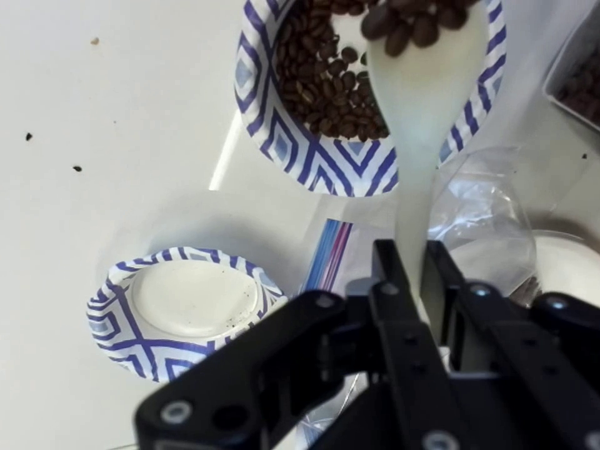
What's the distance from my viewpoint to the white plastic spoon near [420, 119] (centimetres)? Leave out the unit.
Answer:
14.5
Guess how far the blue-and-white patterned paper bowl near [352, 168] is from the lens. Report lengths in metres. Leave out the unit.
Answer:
0.293
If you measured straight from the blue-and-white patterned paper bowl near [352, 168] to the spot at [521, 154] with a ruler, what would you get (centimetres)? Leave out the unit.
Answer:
13.1
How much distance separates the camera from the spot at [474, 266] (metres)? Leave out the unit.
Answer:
0.300
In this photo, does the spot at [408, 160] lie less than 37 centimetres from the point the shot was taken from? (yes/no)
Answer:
yes
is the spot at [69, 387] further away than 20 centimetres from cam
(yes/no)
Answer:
yes
